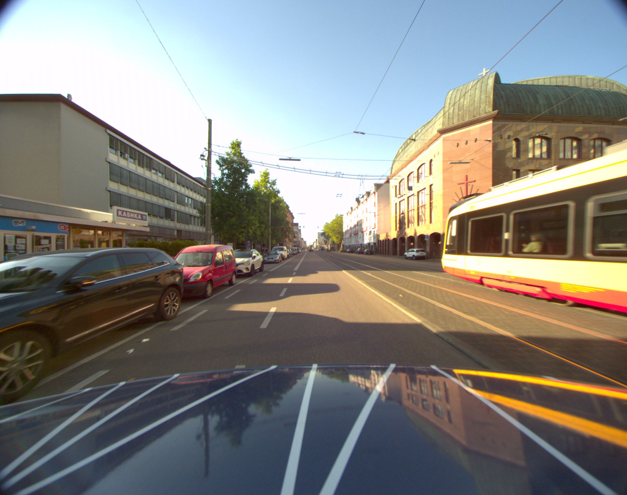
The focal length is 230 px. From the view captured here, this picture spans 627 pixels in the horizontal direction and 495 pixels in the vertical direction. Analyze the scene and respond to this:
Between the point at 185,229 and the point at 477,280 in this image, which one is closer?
the point at 477,280

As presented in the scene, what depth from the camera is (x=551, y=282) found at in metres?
5.36

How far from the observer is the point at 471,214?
8.20 metres

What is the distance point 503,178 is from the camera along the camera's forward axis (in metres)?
25.5

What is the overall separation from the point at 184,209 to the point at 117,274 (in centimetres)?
4458

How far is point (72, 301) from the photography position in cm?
316

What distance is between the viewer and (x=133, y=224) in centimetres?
1638

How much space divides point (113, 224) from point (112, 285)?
14640 mm

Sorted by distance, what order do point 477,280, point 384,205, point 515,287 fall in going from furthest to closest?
point 384,205 → point 477,280 → point 515,287

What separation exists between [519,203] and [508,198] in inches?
12.5

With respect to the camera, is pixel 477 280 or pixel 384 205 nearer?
pixel 477 280

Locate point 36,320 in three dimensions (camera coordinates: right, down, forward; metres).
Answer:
(-3.29, 0.87, 2.75)

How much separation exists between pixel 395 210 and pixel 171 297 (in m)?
45.3

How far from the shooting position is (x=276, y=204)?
1849 inches

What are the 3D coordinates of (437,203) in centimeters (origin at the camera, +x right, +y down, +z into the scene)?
(1631, -582, 3019)

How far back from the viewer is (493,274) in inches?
279

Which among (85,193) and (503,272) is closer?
(503,272)

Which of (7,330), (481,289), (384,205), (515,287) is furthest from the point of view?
(384,205)

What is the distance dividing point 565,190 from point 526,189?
3.20 ft

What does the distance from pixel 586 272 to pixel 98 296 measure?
8.95 m

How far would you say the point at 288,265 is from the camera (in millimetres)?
23143

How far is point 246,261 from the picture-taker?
13.1 meters

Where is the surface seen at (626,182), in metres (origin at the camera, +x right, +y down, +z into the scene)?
(5.67, -1.17, 4.12)
